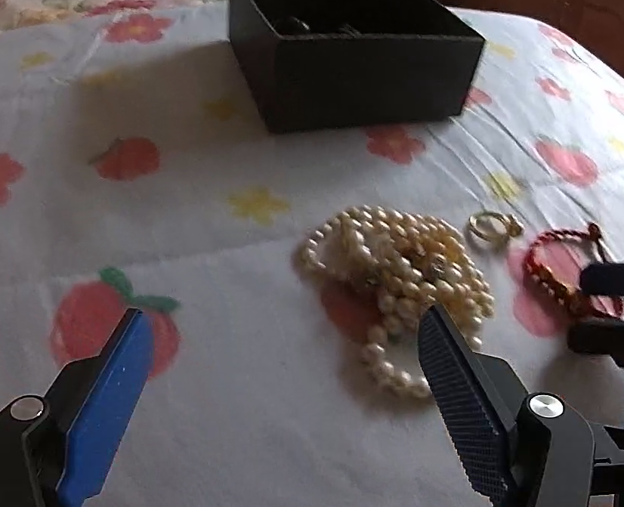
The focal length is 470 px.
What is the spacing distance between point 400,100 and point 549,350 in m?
0.156

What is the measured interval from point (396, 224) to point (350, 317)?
0.045 metres

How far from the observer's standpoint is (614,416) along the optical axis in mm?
155

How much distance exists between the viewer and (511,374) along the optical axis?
9.0cm

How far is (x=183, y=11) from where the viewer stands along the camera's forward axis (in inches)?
13.28

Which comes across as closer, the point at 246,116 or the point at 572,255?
the point at 572,255

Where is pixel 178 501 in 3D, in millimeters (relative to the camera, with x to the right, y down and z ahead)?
(-39, 77, 123)

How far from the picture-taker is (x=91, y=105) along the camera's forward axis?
24.2cm

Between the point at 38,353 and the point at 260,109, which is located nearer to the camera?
the point at 38,353

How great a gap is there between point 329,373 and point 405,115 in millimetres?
165

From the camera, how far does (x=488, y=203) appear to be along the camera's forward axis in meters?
0.229

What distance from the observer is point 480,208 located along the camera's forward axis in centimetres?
22.6

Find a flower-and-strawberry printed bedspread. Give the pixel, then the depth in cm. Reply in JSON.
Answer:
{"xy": [1, 301], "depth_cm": 15.4}

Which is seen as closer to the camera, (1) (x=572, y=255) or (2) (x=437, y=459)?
(2) (x=437, y=459)

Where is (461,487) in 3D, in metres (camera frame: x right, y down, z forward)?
(0.050, 0.080, 0.136)

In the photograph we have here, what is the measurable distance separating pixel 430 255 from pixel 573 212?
11.7 centimetres

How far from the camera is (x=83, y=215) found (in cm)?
18.8

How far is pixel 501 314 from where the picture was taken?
185mm
